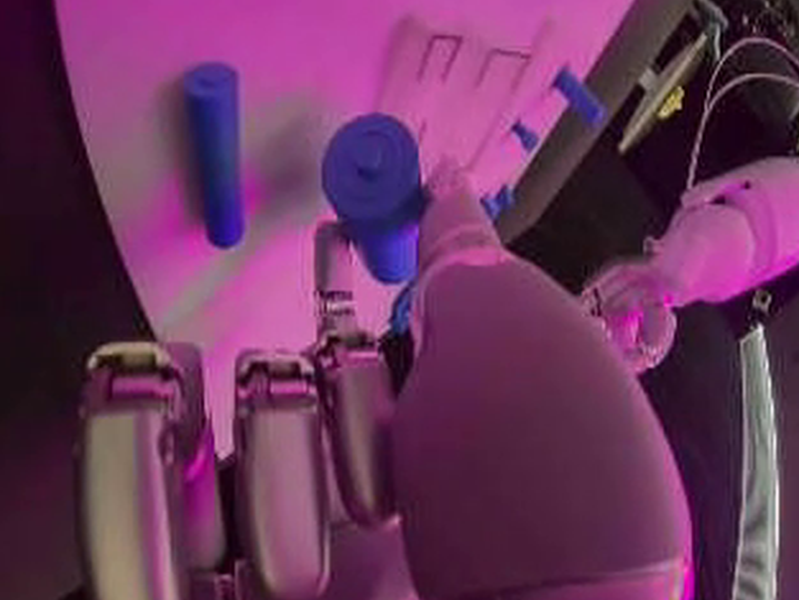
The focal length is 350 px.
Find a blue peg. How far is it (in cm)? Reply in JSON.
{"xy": [213, 151], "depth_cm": 7.7}
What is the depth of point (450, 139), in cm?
17.0
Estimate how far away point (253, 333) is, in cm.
18.6
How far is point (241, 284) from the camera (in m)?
0.150
